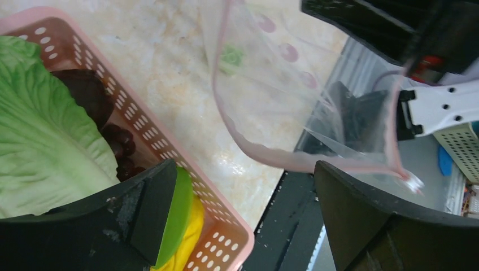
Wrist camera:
Viewed in portrait after a clockwise quarter-turn, does the pink basket located at (40,25) lie toward the bottom or top?

top

If this photo were rotated 180 degrees, would the pink basket located at (40,25) end up right of centre?

yes

To keep the lettuce located at (59,165) in the shot while discarding one half, right or left, which half goes?

right

